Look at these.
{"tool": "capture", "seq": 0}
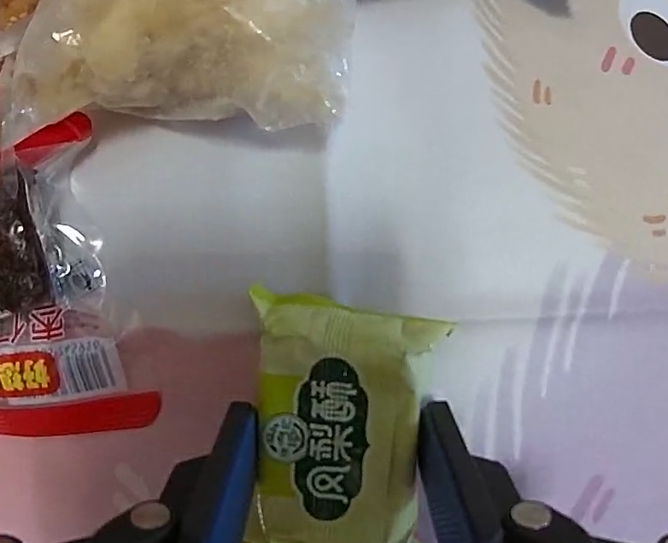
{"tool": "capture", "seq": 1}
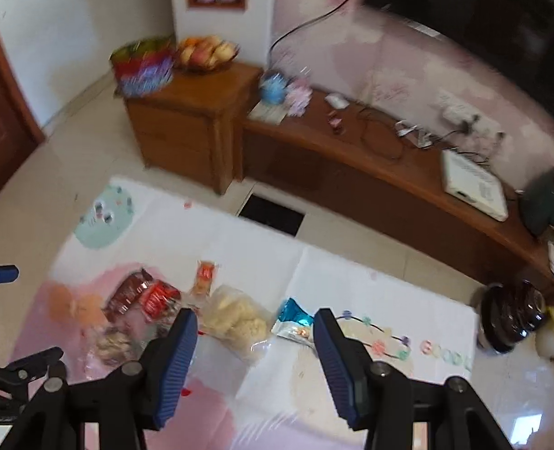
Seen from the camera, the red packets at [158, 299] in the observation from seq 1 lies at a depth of 0.290 m.
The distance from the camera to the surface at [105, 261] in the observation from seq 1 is 0.342 m.
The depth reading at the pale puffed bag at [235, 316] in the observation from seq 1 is 0.290 m.
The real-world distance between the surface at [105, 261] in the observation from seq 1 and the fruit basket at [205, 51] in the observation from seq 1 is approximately 0.898 m.
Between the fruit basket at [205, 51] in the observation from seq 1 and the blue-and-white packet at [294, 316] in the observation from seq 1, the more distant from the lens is the fruit basket.
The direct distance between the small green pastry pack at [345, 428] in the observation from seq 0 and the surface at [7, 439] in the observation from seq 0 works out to 0.110 m.
